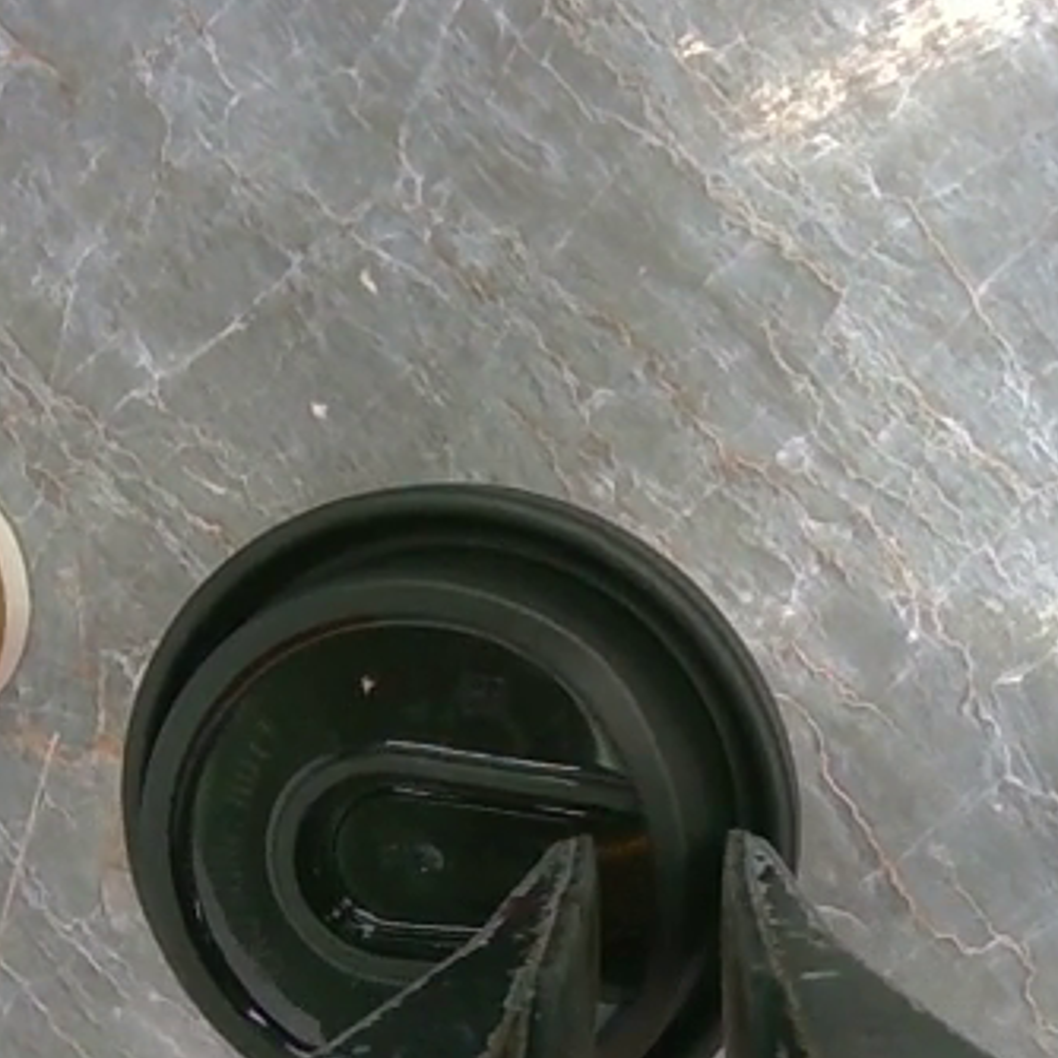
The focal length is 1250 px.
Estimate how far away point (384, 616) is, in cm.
14.0
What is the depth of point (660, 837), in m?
0.14
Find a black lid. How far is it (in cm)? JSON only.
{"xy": [426, 685], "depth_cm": 14.4}
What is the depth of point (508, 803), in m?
0.14
